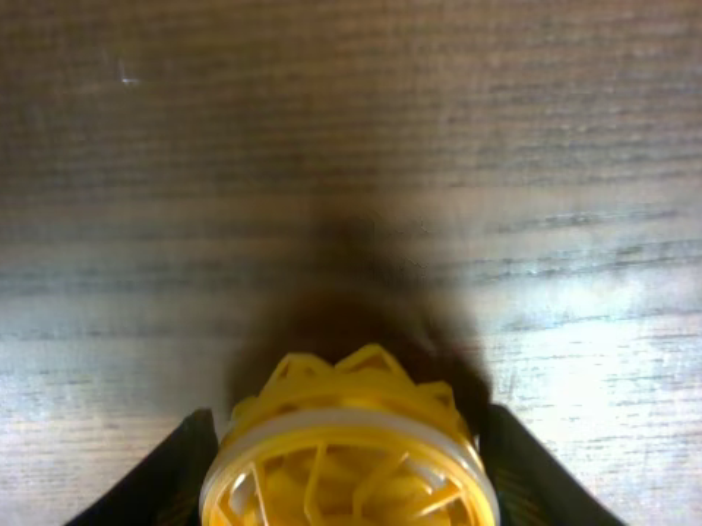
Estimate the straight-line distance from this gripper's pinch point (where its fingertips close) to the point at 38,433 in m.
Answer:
0.07

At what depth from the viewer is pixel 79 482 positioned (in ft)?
0.35

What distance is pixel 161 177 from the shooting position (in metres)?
0.08

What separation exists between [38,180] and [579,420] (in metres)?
0.12

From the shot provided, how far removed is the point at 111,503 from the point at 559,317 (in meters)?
0.08

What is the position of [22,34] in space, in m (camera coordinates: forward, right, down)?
(0.072, -0.052, -0.036)

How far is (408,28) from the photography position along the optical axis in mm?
73

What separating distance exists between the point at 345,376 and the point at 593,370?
5.0 cm

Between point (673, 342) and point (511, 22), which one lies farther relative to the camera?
point (673, 342)

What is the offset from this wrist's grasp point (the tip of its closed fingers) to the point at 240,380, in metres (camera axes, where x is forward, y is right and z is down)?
(0.002, -0.018, -0.010)

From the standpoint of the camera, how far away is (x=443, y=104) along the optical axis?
0.08 m

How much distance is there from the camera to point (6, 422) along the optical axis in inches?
4.00

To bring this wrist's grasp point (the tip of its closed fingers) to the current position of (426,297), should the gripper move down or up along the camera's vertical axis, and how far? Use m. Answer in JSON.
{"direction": "up", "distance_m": 0.028}

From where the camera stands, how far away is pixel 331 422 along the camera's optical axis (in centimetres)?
7.3

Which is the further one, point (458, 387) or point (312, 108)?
point (458, 387)

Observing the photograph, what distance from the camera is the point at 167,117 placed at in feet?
0.25

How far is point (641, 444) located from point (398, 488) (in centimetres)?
6.0

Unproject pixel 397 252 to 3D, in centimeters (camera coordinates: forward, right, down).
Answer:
(8.6, 0.8, -0.2)

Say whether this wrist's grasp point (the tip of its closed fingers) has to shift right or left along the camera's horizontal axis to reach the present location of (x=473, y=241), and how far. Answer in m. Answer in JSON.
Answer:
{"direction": "right", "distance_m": 0.026}

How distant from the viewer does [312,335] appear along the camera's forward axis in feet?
0.30

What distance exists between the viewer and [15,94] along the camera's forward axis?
0.248ft

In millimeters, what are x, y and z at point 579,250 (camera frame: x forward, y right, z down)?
(86, 41, -2)

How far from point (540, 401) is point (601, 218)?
3.9cm

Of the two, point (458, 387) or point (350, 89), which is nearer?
point (350, 89)
